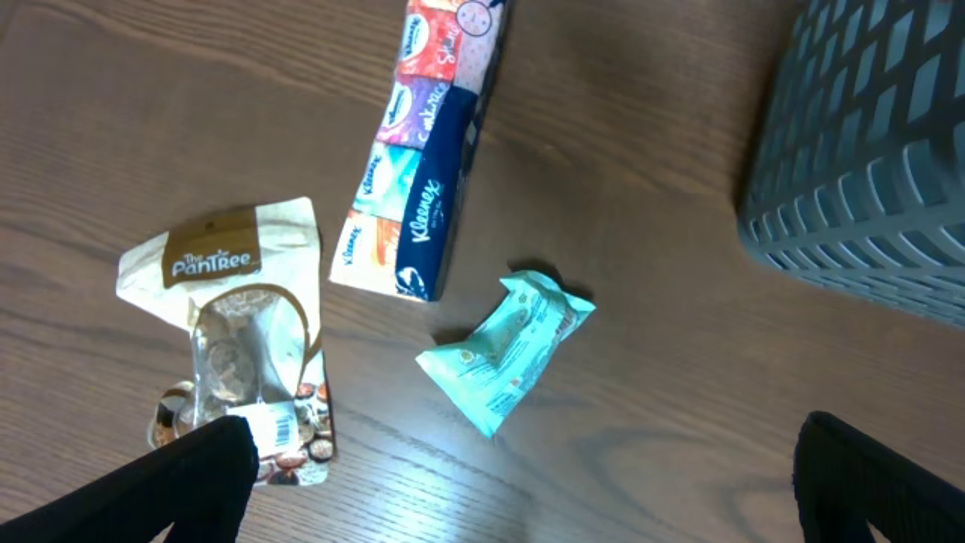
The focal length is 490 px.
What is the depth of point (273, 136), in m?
0.414
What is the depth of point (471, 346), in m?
0.368
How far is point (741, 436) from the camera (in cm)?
38.3
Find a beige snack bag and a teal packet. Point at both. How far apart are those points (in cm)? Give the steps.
Beige snack bag: at (222, 276), depth ≈ 36.1 cm
Teal packet: at (487, 368), depth ≈ 34.8 cm
Difference across the image ≈ 20.7 cm
Depth difference = 36.1 - 34.8 = 1.3 cm
Straight-line distance = sqrt(difference across the image^2 + depth difference^2) = sqrt(20.7^2 + 1.3^2) = 20.7 cm
